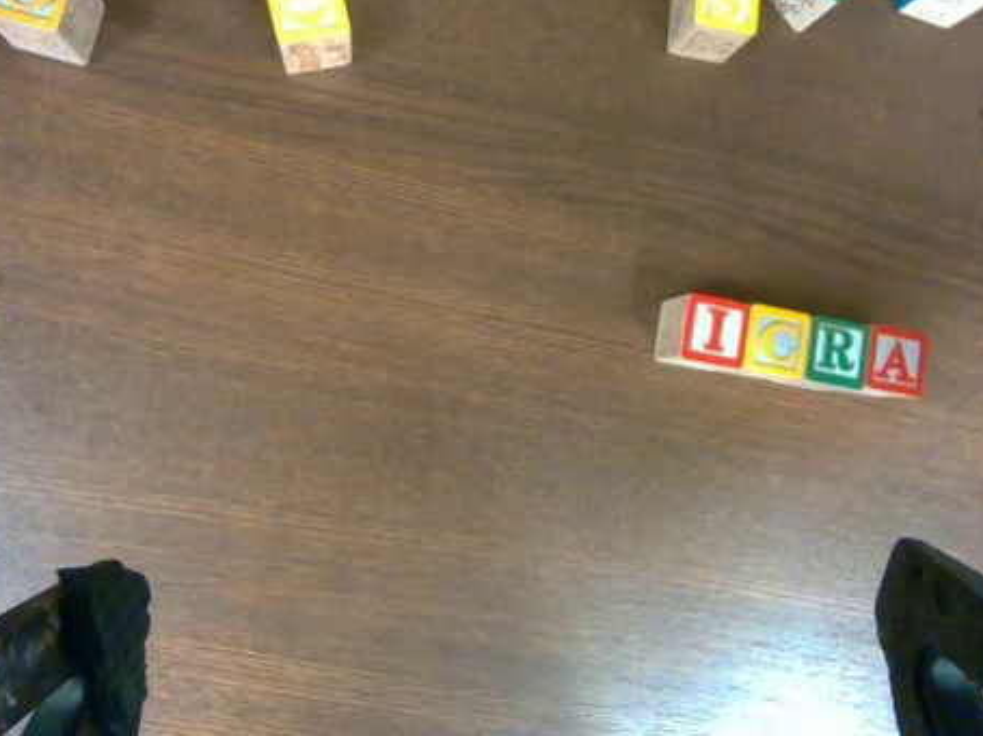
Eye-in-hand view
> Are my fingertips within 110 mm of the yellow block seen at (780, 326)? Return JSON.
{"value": false}
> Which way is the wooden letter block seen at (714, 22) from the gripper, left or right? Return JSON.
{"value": "right"}
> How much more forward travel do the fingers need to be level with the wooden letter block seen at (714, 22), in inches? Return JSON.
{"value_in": 11.0}
